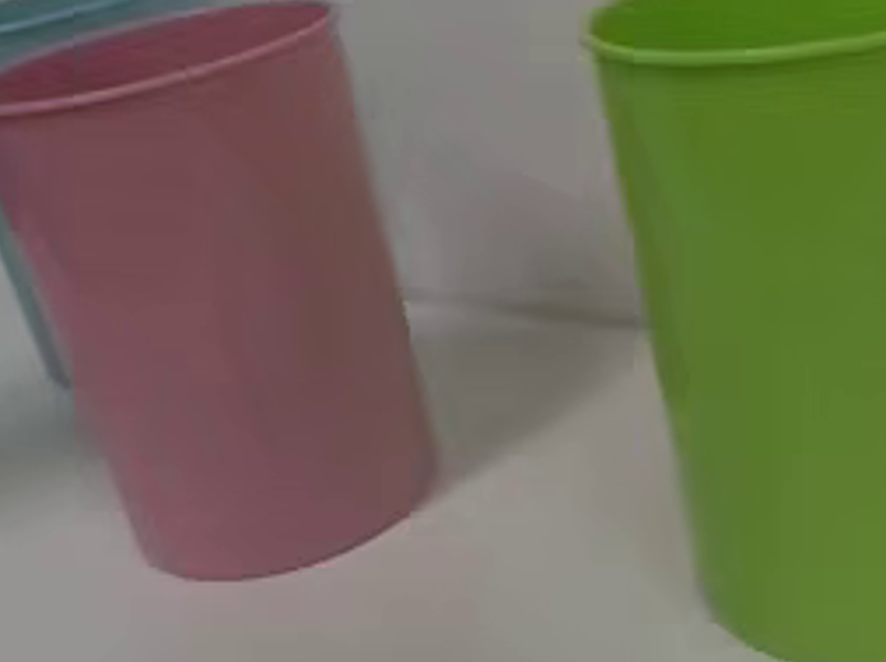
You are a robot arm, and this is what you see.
The z-distance from the camera to the pink bin @ column 215, row 292 is 21 inches.
The z-distance from the camera to the lime green bin @ column 859, row 292 is 15 inches.
Lengthwise, the pink bin @ column 215, row 292 comes in at around 10 inches.
Between the lime green bin @ column 859, row 292 and the pink bin @ column 215, row 292, the distance is 10 inches.
The width across the pink bin @ column 215, row 292 works out to 5 inches.
